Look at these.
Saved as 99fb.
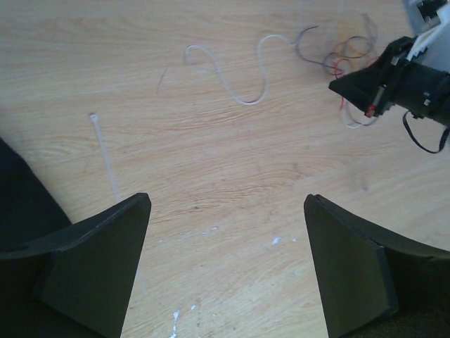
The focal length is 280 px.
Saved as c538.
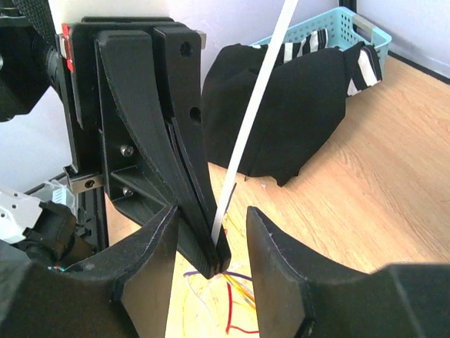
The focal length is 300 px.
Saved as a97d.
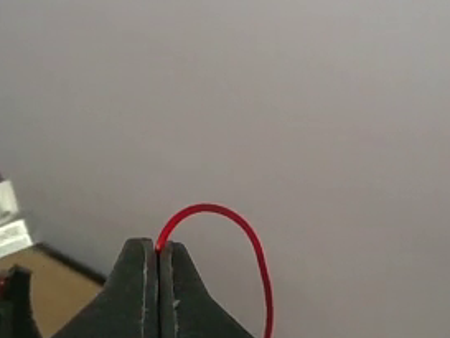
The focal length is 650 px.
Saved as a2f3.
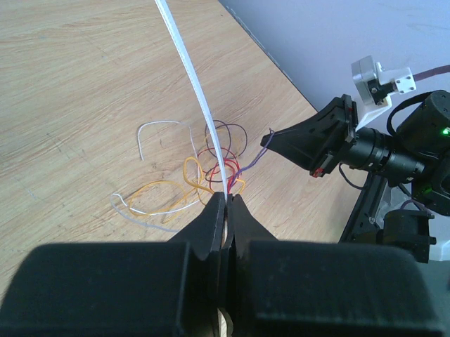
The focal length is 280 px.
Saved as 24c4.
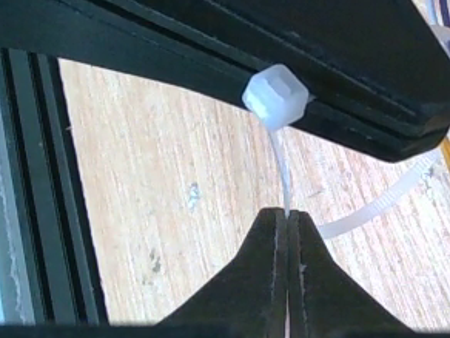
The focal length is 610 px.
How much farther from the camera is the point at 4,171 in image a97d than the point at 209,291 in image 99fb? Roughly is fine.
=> 24 inches
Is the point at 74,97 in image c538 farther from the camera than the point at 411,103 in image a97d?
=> no
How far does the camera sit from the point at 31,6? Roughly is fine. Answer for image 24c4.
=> about 4 inches
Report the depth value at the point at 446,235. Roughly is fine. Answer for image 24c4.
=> about 7 inches
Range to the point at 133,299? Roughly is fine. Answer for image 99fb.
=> about 14 inches
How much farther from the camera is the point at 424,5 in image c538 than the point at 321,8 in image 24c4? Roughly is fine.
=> 19 inches
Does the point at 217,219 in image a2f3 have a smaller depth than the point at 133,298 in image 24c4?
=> yes
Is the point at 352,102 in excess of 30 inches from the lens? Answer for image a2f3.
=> no
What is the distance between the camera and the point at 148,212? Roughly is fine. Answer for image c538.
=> about 7 inches
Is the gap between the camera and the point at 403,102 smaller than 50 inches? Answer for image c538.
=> yes
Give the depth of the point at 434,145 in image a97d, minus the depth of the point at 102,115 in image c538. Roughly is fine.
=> 20 inches
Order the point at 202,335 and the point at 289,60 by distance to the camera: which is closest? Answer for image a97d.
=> the point at 202,335
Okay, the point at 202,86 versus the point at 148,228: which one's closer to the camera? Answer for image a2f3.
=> the point at 148,228
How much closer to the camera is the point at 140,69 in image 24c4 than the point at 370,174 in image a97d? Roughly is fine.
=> 24 inches
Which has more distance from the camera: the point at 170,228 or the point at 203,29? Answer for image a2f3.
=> the point at 203,29
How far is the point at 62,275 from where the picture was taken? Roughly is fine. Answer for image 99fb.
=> about 3 inches
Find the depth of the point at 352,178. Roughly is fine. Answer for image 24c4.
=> about 8 inches
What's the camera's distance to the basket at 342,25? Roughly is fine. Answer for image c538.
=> about 28 inches
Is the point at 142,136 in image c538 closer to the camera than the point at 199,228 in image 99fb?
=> yes
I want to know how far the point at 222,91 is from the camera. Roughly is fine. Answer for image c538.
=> about 23 inches
